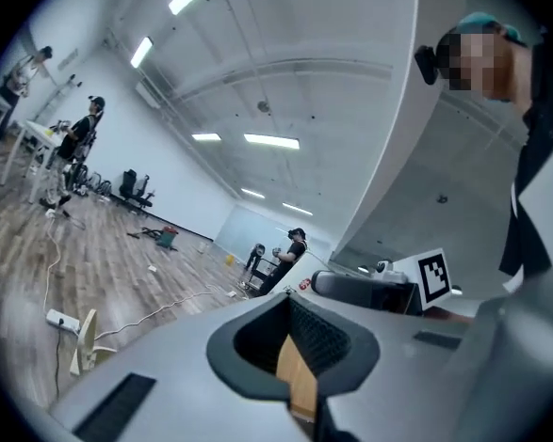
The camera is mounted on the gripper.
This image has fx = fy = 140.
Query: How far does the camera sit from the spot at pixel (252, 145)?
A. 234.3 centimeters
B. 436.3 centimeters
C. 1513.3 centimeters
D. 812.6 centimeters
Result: B
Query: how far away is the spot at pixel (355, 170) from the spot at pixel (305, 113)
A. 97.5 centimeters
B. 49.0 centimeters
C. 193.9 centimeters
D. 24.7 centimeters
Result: C
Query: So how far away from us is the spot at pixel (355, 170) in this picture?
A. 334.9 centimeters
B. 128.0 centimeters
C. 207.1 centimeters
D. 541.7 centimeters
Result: A
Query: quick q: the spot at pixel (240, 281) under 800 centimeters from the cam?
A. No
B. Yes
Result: B
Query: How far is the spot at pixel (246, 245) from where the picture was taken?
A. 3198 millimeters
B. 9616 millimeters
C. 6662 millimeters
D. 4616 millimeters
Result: C
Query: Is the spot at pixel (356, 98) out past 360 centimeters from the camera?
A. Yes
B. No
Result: B
